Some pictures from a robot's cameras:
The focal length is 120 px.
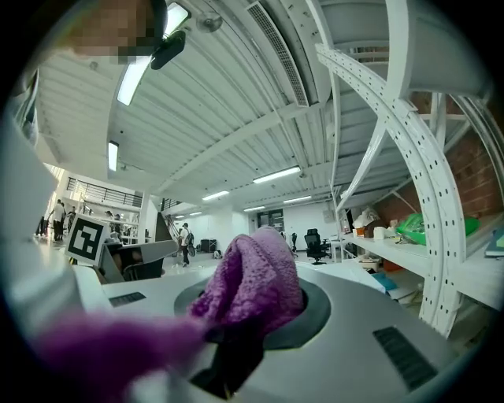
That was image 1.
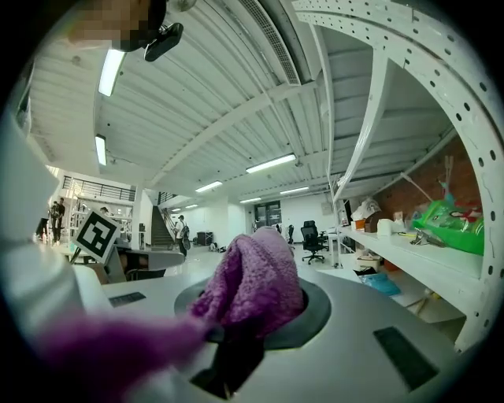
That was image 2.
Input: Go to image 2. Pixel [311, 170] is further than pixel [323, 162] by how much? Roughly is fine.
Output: 57 cm.
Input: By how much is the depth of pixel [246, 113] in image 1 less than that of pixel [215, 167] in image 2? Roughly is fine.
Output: 176 cm.
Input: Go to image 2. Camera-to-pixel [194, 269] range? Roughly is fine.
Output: 289 cm.
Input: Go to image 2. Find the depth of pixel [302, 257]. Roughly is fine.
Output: 352 cm.
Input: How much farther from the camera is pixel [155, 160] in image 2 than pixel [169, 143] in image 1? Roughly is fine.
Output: 57 cm.
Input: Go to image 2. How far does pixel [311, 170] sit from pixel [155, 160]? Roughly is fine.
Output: 492 cm.
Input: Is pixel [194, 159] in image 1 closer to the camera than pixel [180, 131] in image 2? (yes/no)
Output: No.
